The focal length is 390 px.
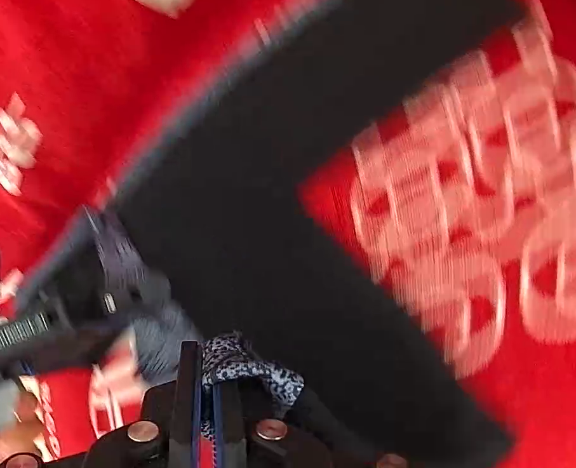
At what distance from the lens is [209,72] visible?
0.351 meters

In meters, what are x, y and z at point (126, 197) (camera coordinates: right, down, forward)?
(-0.177, -0.042, 0.403)

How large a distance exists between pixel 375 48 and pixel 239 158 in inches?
5.35

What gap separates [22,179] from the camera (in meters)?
0.446

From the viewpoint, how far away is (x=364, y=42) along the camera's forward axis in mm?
244

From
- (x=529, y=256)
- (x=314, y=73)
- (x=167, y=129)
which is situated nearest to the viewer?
(x=529, y=256)

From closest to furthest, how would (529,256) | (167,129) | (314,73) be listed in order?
(529,256) < (314,73) < (167,129)

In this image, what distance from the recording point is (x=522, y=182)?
0.178 m

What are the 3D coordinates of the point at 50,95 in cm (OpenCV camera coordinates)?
(-24.9, -15.6, 34.7)

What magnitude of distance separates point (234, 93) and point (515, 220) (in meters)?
0.242

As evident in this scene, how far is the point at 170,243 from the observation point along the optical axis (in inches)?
13.36

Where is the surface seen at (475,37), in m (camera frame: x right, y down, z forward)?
(0.120, -0.117, 0.196)

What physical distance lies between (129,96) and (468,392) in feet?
1.343

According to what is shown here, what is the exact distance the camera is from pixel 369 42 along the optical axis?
0.793ft

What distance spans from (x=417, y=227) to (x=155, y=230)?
0.807 ft

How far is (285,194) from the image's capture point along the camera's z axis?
27.1cm

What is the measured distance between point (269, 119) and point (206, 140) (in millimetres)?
70

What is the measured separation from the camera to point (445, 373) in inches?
7.43

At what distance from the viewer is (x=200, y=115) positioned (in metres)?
0.341

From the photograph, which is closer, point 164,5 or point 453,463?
point 453,463

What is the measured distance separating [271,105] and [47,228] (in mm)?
475

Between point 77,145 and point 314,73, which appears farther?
point 77,145

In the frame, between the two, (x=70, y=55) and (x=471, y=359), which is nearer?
(x=471, y=359)
